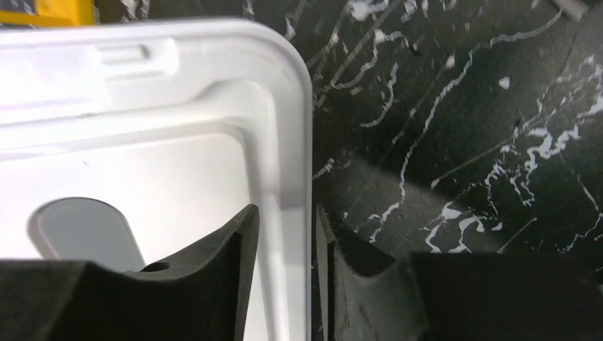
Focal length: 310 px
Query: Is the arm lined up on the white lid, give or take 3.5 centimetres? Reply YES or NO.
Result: NO
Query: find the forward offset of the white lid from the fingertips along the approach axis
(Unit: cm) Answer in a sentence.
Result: The approach depth from the fingertips to the white lid is about 2.6 centimetres.
